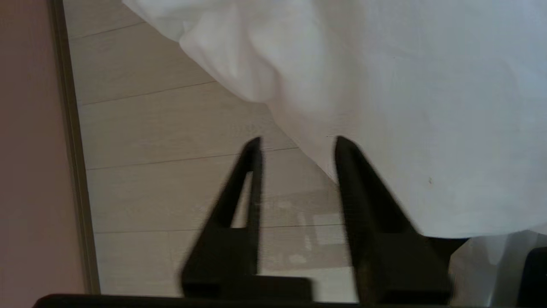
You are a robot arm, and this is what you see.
In this image, the depth of the point at 95,197 is roughly 82.4cm.
The z-distance from the camera to the point at 4,261 is 64.2cm.
The camera is separated from the point at 123,91 by 76.4cm.
